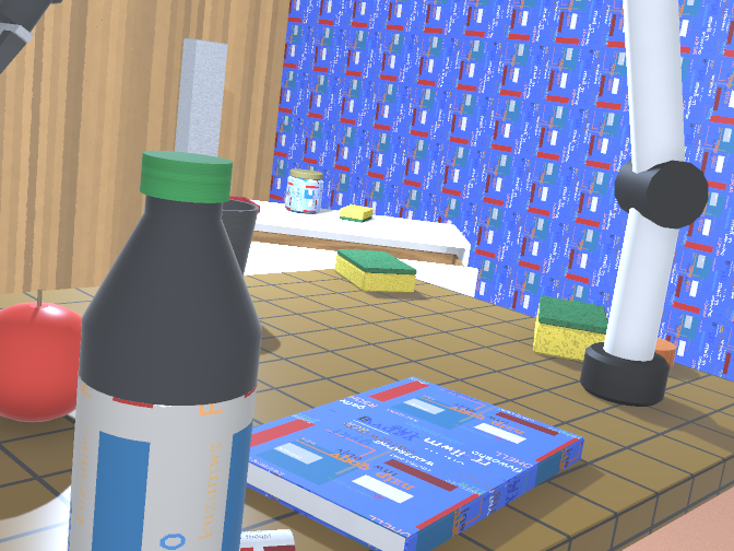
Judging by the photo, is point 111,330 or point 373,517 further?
point 373,517

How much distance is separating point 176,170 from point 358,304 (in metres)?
0.645

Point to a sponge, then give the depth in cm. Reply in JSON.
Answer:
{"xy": [568, 327], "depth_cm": 81.9}

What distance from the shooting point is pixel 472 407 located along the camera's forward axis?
62.0 cm

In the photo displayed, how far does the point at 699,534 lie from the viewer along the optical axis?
96.92 inches

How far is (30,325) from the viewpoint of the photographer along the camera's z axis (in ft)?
1.694

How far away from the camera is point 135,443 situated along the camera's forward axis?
293mm

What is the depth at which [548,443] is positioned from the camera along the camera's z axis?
572mm

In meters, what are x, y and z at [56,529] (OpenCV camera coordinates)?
(-0.147, 0.120, 0.426)

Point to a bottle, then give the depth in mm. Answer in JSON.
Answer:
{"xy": [167, 375], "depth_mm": 288}

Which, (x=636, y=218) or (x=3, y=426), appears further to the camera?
(x=636, y=218)

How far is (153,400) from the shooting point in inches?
11.39

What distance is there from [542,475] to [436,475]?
0.081m

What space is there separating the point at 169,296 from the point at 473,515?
0.256 metres

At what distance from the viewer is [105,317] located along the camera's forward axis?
0.293 metres

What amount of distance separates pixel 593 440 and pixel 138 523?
40.9 centimetres

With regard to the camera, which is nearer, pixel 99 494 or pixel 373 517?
pixel 99 494

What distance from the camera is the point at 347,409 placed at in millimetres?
586

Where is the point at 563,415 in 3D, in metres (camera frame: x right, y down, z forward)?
(0.148, 0.106, 0.672)
